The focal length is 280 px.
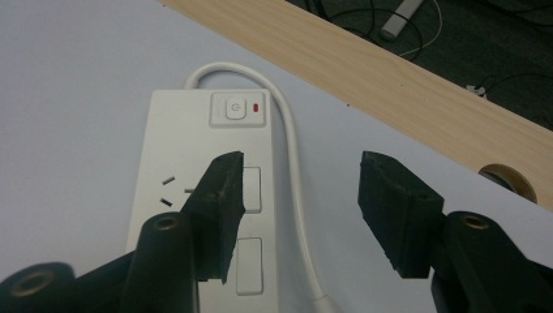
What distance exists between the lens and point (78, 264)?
0.576 feet

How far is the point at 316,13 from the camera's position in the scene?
112.1 cm

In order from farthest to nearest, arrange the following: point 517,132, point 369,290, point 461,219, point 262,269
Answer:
point 517,132
point 369,290
point 262,269
point 461,219

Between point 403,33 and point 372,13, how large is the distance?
157 mm

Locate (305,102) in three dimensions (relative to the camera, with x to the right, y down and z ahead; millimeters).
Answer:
(25, -44, 233)

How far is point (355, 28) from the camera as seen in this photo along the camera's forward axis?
1140mm

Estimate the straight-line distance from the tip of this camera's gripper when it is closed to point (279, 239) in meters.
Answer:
0.089

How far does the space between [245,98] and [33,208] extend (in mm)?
160

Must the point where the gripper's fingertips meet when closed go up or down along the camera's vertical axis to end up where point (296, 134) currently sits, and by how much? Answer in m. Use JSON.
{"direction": "up", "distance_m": 0.023}

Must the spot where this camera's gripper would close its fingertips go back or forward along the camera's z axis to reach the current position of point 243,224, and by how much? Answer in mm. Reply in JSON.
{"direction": "forward", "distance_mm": 54}

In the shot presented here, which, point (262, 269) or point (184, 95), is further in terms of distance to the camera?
point (184, 95)

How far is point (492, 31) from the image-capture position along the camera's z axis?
115.3cm

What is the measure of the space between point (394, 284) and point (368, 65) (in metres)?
0.200

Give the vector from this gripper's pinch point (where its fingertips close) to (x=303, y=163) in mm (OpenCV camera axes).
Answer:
(11, -1, 99)

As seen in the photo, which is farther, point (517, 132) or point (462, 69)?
point (462, 69)

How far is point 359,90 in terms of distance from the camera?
0.880 feet

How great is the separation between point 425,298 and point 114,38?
0.316 meters

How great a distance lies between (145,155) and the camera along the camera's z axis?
0.594 feet

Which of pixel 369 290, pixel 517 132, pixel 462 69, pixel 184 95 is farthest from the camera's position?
pixel 462 69

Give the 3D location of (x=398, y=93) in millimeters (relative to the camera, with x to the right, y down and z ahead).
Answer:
(117, -60, 269)

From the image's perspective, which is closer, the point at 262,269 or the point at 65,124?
the point at 262,269

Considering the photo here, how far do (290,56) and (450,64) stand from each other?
1.055 metres

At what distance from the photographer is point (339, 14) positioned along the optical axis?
1.163m

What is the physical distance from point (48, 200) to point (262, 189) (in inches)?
5.78

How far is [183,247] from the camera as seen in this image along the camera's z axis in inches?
2.39

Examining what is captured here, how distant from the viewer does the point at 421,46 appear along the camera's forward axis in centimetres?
110.4

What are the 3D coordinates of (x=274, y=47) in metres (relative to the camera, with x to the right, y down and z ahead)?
(-0.001, -0.109, 0.283)
